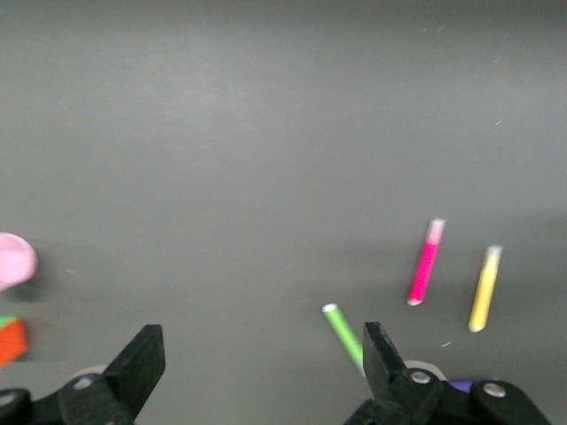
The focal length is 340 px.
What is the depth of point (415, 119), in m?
0.478
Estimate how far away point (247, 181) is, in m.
0.504
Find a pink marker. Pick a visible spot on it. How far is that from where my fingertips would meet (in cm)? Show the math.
Where the fingertips would meet: pixel (264, 346), depth ≈ 16.4 cm
Pink marker: pixel (418, 289), depth ≈ 51.0 cm
Forward = object depth − fingertip depth = 51.0 − 16.4 = 34.6 cm
Right of the fingertips ≈ 20.8 cm
Down from the fingertips ≈ 4.8 cm
Total distance = √(forward² + right² + down²) = √(34.6² + 20.8² + 4.8²) = 40.7 cm
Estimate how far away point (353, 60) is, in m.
0.470
